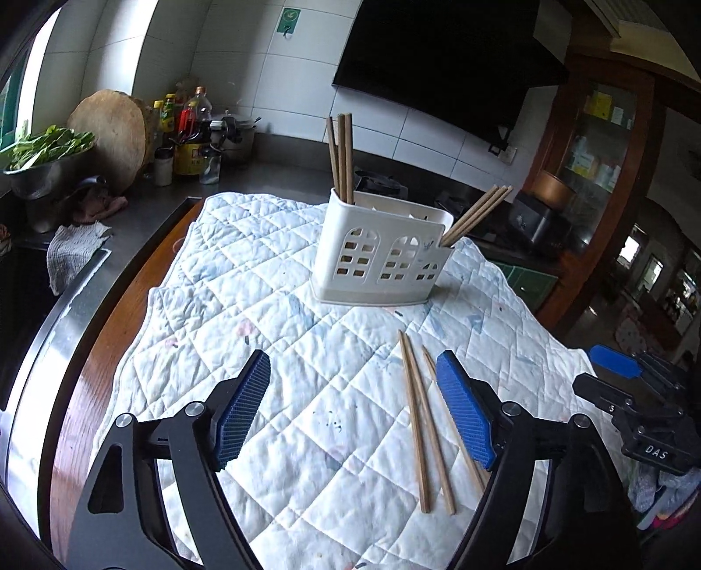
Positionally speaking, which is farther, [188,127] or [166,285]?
[188,127]

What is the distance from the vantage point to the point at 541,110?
101.1 cm

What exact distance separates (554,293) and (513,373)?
107.7 centimetres

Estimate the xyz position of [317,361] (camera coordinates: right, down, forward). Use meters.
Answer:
(-0.039, 0.085, 0.284)

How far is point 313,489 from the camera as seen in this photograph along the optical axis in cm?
17.0

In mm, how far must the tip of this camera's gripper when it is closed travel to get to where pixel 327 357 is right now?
171

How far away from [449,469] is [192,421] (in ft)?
0.816

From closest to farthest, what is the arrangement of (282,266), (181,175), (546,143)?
(282,266), (181,175), (546,143)

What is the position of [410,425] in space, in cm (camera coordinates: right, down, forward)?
(5.9, 14.5, 24.6)

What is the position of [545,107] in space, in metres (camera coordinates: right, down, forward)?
(1.102, -1.011, 0.999)

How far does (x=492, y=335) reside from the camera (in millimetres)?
411

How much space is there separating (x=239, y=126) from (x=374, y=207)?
0.707m

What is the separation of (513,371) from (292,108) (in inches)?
45.00

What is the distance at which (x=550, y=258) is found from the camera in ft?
3.457

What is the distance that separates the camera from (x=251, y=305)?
0.323m

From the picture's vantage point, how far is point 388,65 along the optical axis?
799mm

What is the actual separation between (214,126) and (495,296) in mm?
926

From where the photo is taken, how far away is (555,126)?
101.4 centimetres

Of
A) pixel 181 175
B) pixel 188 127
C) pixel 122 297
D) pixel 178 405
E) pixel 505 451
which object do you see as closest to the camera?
pixel 505 451

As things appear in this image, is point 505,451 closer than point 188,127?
Yes

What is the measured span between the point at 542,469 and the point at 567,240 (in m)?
1.233

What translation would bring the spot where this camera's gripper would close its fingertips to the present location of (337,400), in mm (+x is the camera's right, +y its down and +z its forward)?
(-16, 81, 118)

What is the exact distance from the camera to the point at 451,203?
3.481 feet

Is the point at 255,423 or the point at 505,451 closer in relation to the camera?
the point at 505,451

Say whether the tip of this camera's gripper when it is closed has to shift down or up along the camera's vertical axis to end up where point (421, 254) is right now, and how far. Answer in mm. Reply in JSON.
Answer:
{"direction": "up", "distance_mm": 74}

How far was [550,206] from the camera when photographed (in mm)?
952

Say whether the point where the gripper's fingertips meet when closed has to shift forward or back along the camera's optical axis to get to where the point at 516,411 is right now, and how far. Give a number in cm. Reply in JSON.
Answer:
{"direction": "back", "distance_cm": 6.5}
